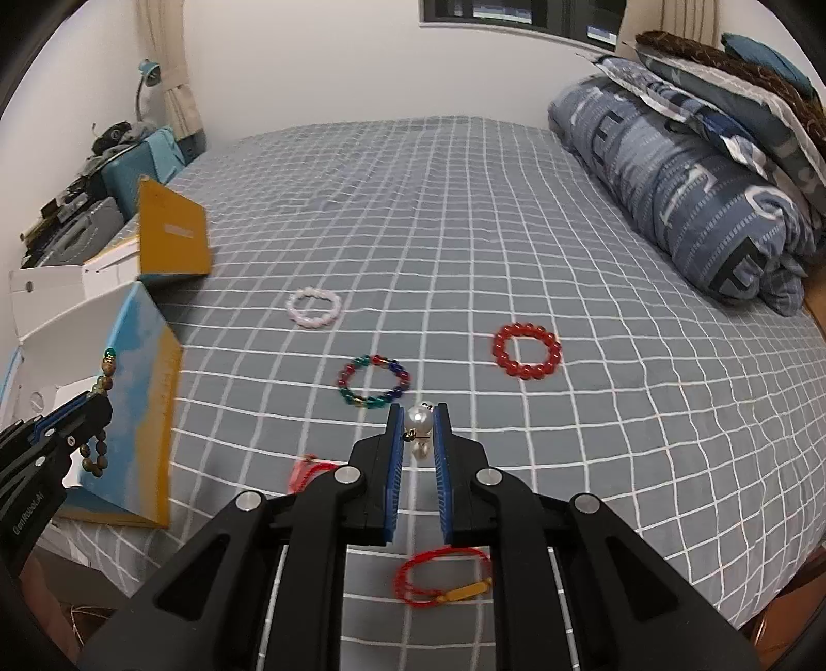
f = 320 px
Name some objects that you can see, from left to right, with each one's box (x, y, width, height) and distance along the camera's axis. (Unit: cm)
- white bead bracelet: [286, 287, 55, 42], 35.0 cm
- red string bracelet: [288, 454, 49, 39], 23.4 cm
- multicolored bead bracelet: [337, 354, 73, 54], 28.0 cm
- red string bracelet: [393, 546, 99, 62], 16.5 cm
- red bead bracelet: [492, 323, 69, 57], 30.0 cm

